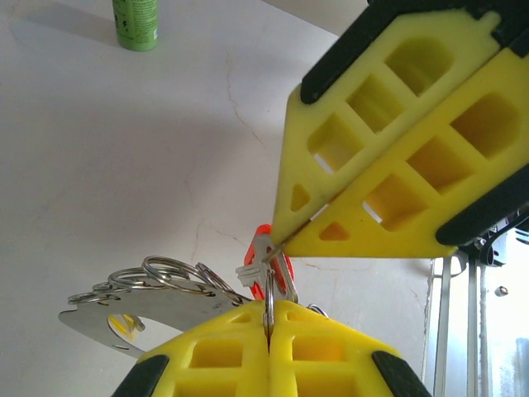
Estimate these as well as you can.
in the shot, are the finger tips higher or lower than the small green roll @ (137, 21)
The finger tips are lower in the shot.
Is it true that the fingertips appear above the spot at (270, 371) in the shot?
Yes.
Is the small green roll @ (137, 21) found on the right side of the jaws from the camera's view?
No.
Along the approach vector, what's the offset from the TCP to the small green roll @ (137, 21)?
I'd say 36.7 cm.
